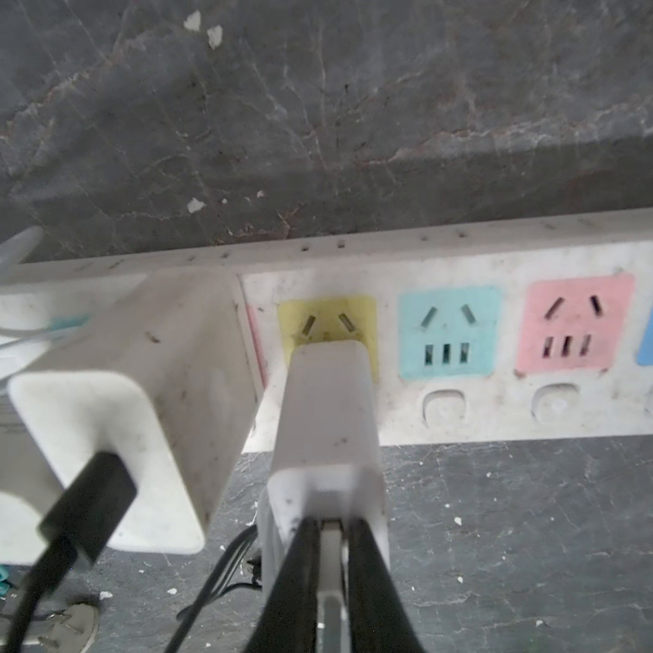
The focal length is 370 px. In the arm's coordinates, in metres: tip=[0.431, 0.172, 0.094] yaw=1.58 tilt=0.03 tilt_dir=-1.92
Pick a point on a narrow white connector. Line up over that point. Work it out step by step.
Narrow white connector: at (327, 570)
Spot straight below the gripper: (339, 535)
Error right in the picture ≈ -0.002 m
Error up in the picture ≈ 0.009 m (as if seen from straight overhead; perspective puts the point's pixel below the landing spot)
Picture right, in the arm's axes = (cos(yaw), sin(yaw)) = (cos(1.58), sin(1.58)) = (-0.009, 1.000)
Picture up, in the arm's axes = (-sin(yaw), cos(yaw)) = (-1.000, -0.009)
Move = error right × picture right + error up × picture up = -0.002 × (-0.009, 1.000) + 0.009 × (-1.000, -0.009) = (-0.009, -0.002) m
New position = tip + move = (0.431, 0.172) + (-0.009, -0.002) = (0.422, 0.170) m
Distance to move = √((-0.009)² + (-0.002)²) = 0.009 m
Already lined up (within 0.02 m)? 0.009 < 0.02, so yes
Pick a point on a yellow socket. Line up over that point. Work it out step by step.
Yellow socket: at (362, 316)
Spot straight below the gripper: (339, 535)
Error right in the picture ≈ 0.006 m
Error up in the picture ≈ 0.035 m
Picture right, in the arm's axes = (cos(yaw), sin(yaw)) = (cos(1.58), sin(1.58)) = (-0.009, 1.000)
Picture up, in the arm's axes = (-sin(yaw), cos(yaw)) = (-1.000, -0.009)
Move = error right × picture right + error up × picture up = 0.006 × (-0.009, 1.000) + 0.035 × (-1.000, -0.009) = (-0.035, 0.006) m
New position = tip + move = (0.431, 0.172) + (-0.035, 0.006) = (0.396, 0.178) m
Distance to move = √((-0.035)² + 0.006²) = 0.036 m
Already lined up (within 0.02 m)? 0.036 ≥ 0.02, so no
